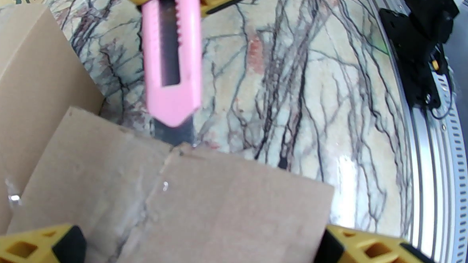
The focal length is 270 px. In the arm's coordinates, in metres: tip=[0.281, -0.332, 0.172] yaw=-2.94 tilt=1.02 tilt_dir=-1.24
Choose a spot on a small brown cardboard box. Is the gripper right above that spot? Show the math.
Small brown cardboard box: at (214, 228)
Spot straight below the gripper: (185, 235)
Gap right in the image ≈ 0.012 m
Gap up in the image ≈ 0.002 m
Image right, in the arm's axes = (cos(yaw), sin(yaw)) = (cos(-2.94), sin(-2.94)) = (-0.980, -0.200)
Image up, in the arm's axes = (-sin(yaw), cos(yaw)) = (0.200, -0.980)
Move = gap right · image right + gap up · image up = 0.012 · (-0.980, -0.200) + 0.002 · (0.200, -0.980) = (-0.011, -0.004) m
Target = tip + move = (0.281, -0.332) + (-0.011, -0.004) = (0.270, -0.336) m
Distance to move = √((-0.011)² + (-0.004)²) = 0.012 m
Lined up (within 0.02 m)? 0.012 < 0.02, so yes
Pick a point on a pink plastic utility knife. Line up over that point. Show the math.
Pink plastic utility knife: at (173, 56)
Spot straight below the gripper: (185, 235)
Gap right in the image ≈ -0.002 m
Gap up in the image ≈ 0.073 m
Image right, in the arm's axes = (cos(yaw), sin(yaw)) = (cos(-2.94), sin(-2.94)) = (-0.980, -0.200)
Image up, in the arm's axes = (-sin(yaw), cos(yaw)) = (0.200, -0.980)
Move = gap right · image right + gap up · image up = -0.002 · (-0.980, -0.200) + 0.073 · (0.200, -0.980) = (0.017, -0.071) m
Target = tip + move = (0.281, -0.332) + (0.017, -0.071) = (0.298, -0.403) m
Distance to move = √(0.017² + (-0.071)²) = 0.073 m
Lined up before moving (within 0.02 m)? 0.073 ≥ 0.02, so no
